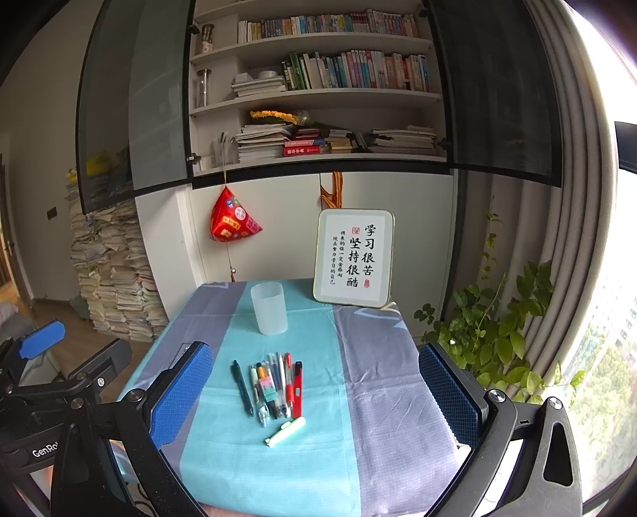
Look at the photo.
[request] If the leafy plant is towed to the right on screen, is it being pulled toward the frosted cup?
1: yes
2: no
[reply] 2
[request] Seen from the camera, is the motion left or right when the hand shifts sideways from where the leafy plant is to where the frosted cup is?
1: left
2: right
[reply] 1
